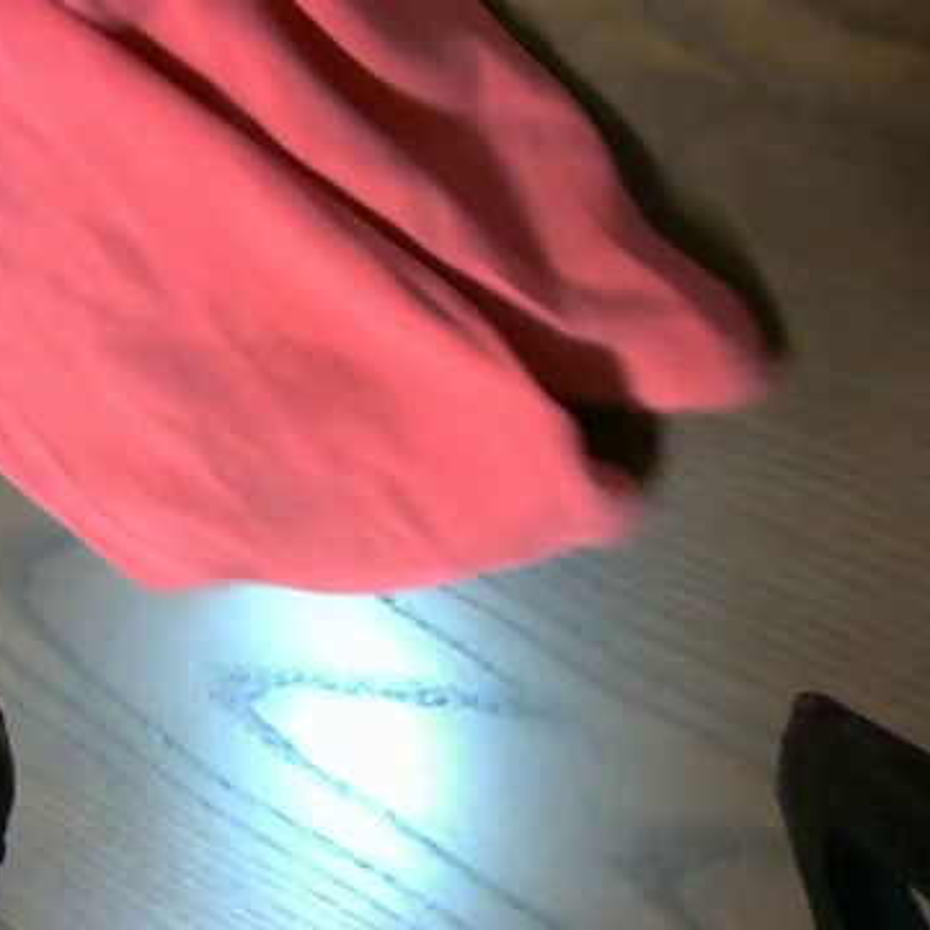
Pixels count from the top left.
what's the side-to-side gap from the fingers to the red cloth at <226, 244>
(Unit: centimetres) Round it.
Answer: 5 left
How far off is the red cloth at <226, 244> from whoever took this picture in centimetres? Round it.
Answer: 25
In the camera on the hand, the red cloth at <226, 244> is how much up or down from the gripper center line in centimetres? Round it.
Answer: 3 up
